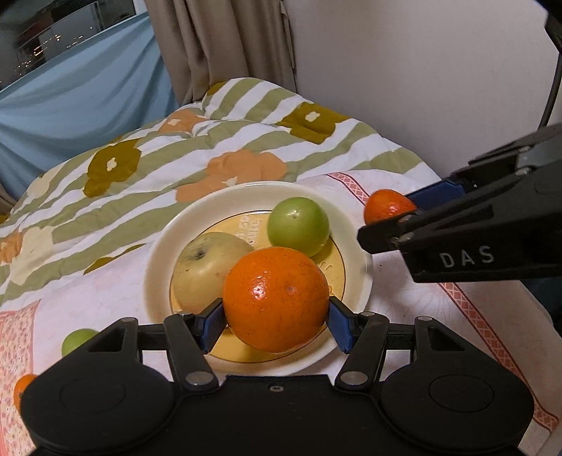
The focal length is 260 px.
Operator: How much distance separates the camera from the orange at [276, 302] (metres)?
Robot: 0.124 metres
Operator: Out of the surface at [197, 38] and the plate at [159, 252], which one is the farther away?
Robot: the surface at [197, 38]
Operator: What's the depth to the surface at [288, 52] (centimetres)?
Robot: 108.0 centimetres
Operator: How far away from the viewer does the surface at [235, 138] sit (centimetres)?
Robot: 72.5 centimetres
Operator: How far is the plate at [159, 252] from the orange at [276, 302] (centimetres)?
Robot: 16.1 centimetres
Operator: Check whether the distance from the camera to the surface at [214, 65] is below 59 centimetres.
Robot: no
